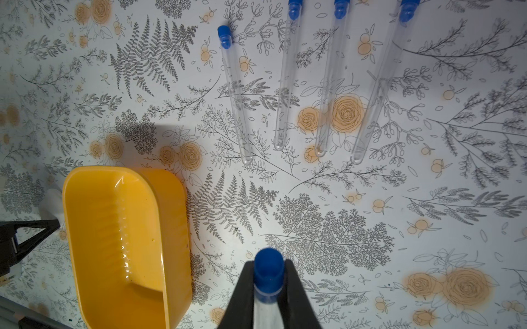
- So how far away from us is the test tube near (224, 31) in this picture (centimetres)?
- I'd estimate 22.2 centimetres.
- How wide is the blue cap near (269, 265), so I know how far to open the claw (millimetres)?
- About 13 millimetres, judging by the image.
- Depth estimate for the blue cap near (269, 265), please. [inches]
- About 3.3 inches.
